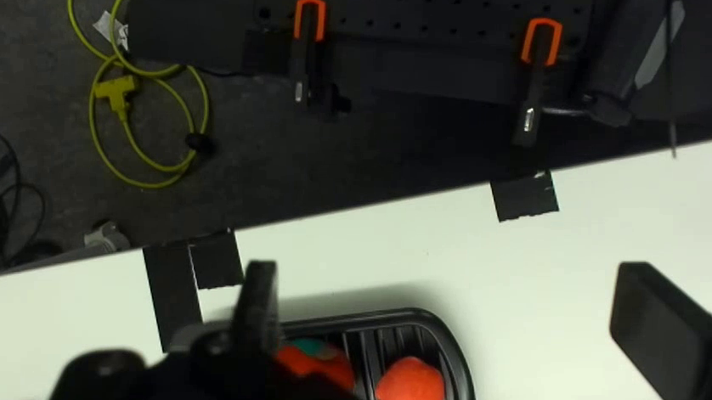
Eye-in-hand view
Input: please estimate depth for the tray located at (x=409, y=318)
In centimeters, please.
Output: 52.7
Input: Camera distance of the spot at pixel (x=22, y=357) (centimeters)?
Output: 65.9
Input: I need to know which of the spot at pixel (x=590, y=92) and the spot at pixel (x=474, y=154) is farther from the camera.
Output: spot at pixel (x=474, y=154)
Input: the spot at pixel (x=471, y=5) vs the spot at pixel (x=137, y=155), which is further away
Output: spot at pixel (x=137, y=155)
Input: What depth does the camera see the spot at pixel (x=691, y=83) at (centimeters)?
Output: 50.8
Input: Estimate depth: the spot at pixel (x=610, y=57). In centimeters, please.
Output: 48.9
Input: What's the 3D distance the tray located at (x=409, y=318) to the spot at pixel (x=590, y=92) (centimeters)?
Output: 23.1
